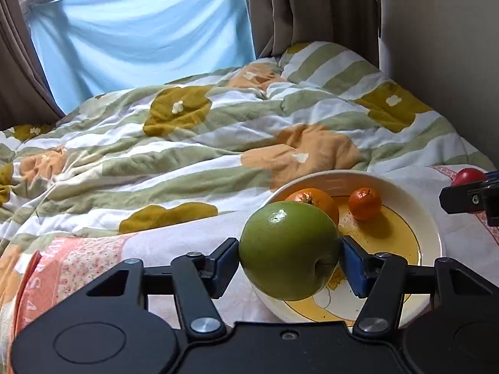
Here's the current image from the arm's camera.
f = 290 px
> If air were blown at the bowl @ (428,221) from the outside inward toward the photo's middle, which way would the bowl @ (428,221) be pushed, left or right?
left
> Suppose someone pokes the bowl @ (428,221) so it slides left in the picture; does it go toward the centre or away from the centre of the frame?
toward the centre
